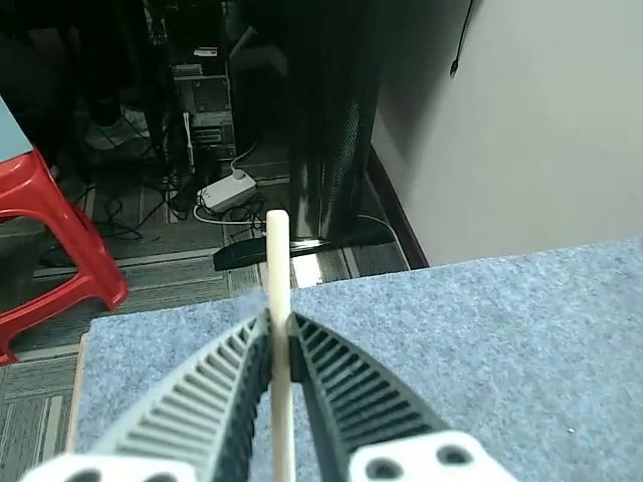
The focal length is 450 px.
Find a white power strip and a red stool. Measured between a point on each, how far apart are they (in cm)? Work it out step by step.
White power strip: at (226, 193), depth ≈ 128.9 cm
Red stool: at (30, 193), depth ≈ 76.2 cm
Gap across the image ≈ 22.6 cm
Depth gap = 128.9 − 76.2 = 52.7 cm
Distance = √(gap across the image² + depth gap²) = √(22.6² + 52.7²) = 57.3 cm
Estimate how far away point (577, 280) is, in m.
0.34
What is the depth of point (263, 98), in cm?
132.5
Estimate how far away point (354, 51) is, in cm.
83.2
